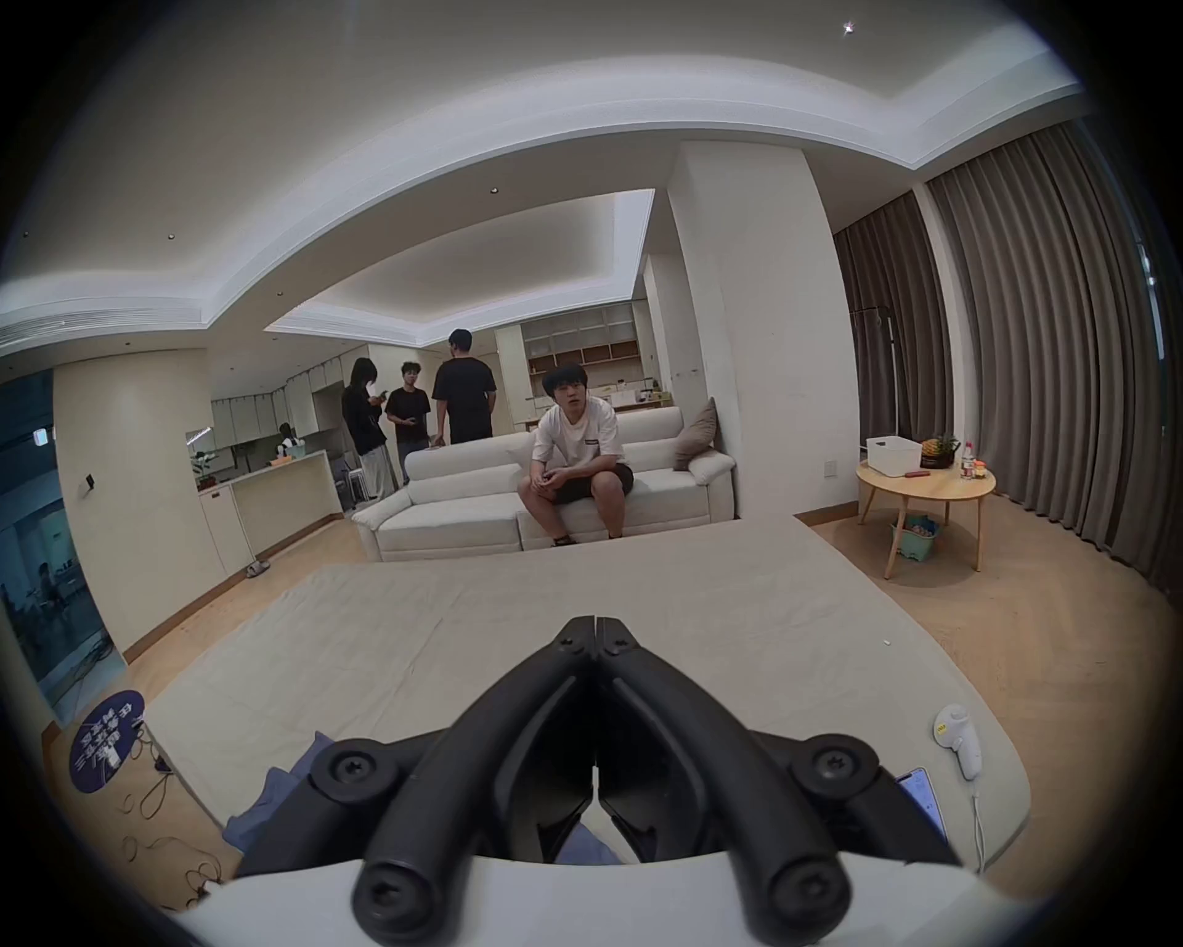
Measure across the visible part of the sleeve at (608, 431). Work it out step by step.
Actual size ~ 28.3 cm
Endpoints: (604, 402), (612, 454)
Size in pixels = sqrt((612 - 604)**2 + (454 - 402)**2) = 53 px
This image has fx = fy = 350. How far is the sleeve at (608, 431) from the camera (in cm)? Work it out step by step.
Distance = focal length * actual size / size in pixels = 350 * 28.3 / 53 = 186.9 cm
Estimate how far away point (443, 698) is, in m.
0.55
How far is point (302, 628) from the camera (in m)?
0.79
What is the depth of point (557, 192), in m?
1.86
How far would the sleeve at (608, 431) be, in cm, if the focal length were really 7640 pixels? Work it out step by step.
Distance = focal length * actual size / size in pixels = 7640 * 28.3 / 53 = 4079.5 cm
